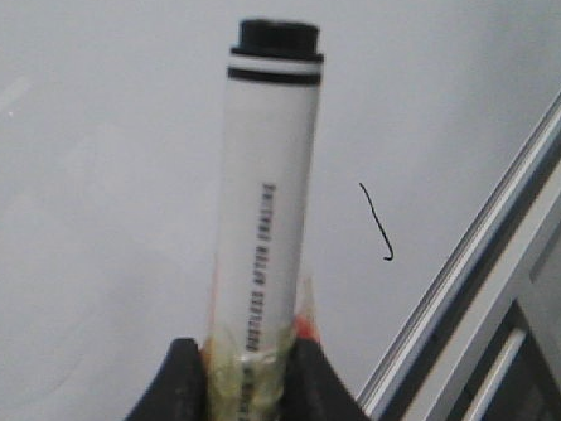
<question>Compute the norm of the vector from the surface at (x=469, y=48) to the surface at (x=248, y=230).</question>
<answer>From the surface at (x=469, y=48) to the surface at (x=248, y=230) it is 29.8 cm.</answer>
<question>what is distance of the surface at (x=469, y=48) to the camera</question>
<answer>The surface at (x=469, y=48) has a depth from the camera of 35.6 cm.</answer>
<question>From the surface at (x=406, y=358), how far is the surface at (x=92, y=247)?</question>
<answer>A straight line from the surface at (x=406, y=358) to the surface at (x=92, y=247) would be 19.8 cm long.</answer>
<question>I want to know how far the surface at (x=57, y=314) is from the camera.</question>
<answer>Seen from the camera, the surface at (x=57, y=314) lies at a depth of 21.3 cm.</answer>
<question>What distance is the surface at (x=406, y=358) from the camera at?</question>
<answer>Seen from the camera, the surface at (x=406, y=358) lies at a depth of 34.5 cm.</answer>
<question>Is the camera more than 5 cm away from the surface at (x=248, y=230)? Return a boolean.</question>
<answer>true</answer>
<question>Compute the depth of the surface at (x=187, y=262) in camera coordinates.</question>
<answer>From where the picture was taken, the surface at (x=187, y=262) is about 24.7 cm away.</answer>
